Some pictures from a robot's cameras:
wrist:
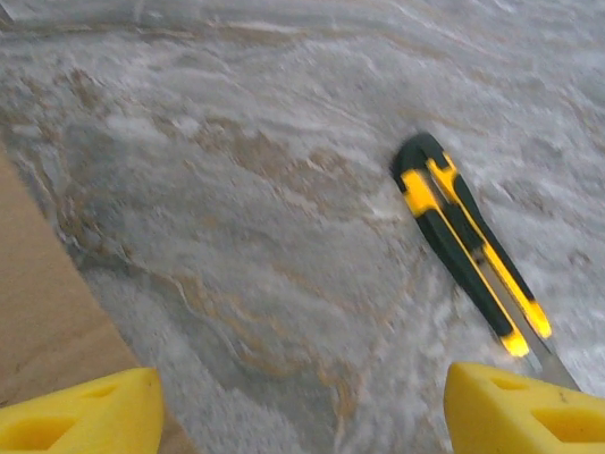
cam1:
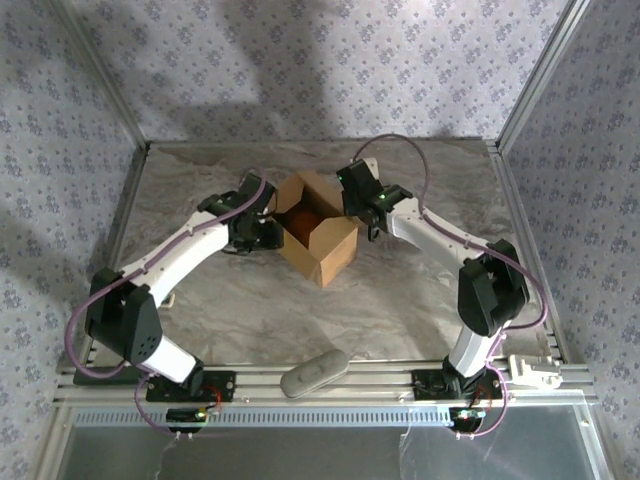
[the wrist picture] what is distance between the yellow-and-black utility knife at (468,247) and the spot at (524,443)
21.0 cm.

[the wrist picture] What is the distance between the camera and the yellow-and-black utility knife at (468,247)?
26.3 cm.

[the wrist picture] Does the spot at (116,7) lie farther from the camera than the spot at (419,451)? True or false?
True.

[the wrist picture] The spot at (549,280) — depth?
28.1 cm.

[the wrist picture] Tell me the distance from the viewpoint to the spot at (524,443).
6.5 cm.

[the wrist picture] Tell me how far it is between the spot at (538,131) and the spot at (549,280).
10.8 cm.

